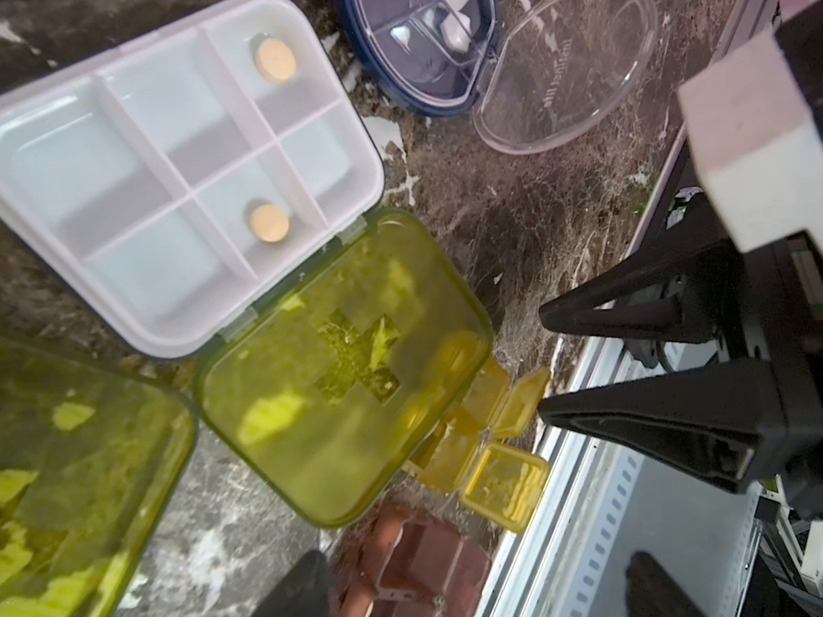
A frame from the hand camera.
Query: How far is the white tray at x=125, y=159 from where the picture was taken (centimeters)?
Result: 11.2
